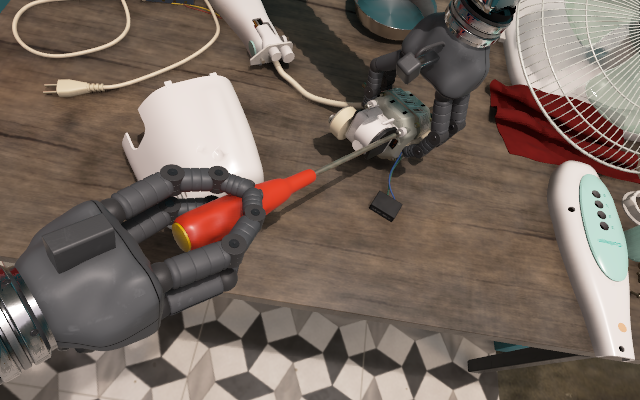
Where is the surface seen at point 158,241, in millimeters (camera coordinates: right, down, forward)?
(-188, 48, 455)

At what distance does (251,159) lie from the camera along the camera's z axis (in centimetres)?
42.5

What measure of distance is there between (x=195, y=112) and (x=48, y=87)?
0.258 meters

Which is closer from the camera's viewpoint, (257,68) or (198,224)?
(198,224)

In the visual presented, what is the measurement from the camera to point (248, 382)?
1.073 m

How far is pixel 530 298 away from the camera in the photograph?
49.8 cm

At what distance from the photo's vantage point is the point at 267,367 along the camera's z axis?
1.098 m

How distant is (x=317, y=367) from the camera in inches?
44.06

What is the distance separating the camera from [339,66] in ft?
2.083

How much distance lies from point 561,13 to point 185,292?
855mm

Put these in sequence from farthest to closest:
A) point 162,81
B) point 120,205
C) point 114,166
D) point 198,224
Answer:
point 162,81
point 114,166
point 198,224
point 120,205

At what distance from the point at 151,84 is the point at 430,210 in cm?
43.2

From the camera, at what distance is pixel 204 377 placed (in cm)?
106.1

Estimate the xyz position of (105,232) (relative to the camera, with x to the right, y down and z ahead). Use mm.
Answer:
(-117, 18, 214)

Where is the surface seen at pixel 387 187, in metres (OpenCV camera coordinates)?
(0.094, -0.017, 0.541)

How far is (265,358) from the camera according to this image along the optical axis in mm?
1108

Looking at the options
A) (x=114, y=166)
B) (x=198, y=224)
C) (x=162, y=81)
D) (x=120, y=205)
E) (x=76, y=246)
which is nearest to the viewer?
(x=76, y=246)

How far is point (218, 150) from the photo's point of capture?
0.414 metres

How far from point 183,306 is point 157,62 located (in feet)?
1.442

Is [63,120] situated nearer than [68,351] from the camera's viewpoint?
Yes

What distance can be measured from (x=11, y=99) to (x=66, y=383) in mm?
820

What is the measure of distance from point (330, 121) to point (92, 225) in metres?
0.333

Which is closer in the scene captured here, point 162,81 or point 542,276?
point 542,276
